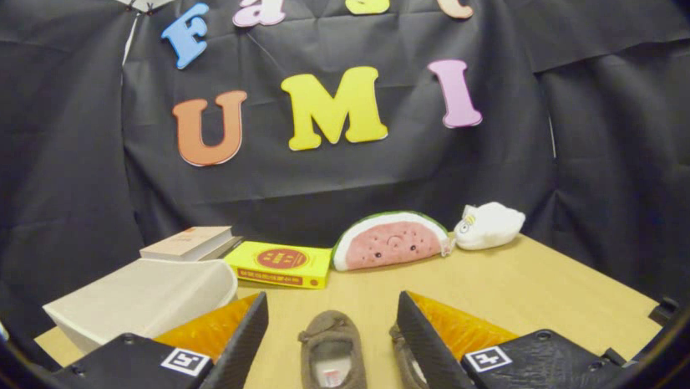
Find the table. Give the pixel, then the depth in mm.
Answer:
(549, 287), 386 mm

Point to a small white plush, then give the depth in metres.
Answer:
(489, 226), 0.600 metres

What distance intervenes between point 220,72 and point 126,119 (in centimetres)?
52.6

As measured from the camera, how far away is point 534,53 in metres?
0.750

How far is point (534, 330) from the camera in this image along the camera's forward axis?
0.283m

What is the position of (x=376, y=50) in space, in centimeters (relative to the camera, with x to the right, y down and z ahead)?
(12.3, -62.1, 88.1)

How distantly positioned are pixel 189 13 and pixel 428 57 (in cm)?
117.6

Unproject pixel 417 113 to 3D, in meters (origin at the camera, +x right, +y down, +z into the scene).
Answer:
(0.263, -0.332, 0.910)

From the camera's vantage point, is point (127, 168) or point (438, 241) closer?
point (438, 241)

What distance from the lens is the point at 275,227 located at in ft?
3.199

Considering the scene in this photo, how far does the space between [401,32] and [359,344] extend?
43.97 inches

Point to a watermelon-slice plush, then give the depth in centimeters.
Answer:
(392, 240), 63.5 centimeters

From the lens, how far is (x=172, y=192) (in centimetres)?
94.7

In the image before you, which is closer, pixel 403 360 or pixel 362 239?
pixel 403 360

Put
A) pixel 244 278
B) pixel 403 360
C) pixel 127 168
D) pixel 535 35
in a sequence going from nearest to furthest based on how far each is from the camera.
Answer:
pixel 403 360 → pixel 244 278 → pixel 535 35 → pixel 127 168

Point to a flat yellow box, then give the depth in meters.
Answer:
[281,263], 0.610 meters

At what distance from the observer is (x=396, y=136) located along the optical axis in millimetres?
930

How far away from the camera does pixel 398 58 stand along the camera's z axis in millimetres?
879

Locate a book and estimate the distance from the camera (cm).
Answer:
(189, 244), 63.7 cm

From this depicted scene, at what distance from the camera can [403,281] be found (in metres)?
0.571

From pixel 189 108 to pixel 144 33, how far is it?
2.198 ft

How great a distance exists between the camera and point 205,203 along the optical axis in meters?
0.965
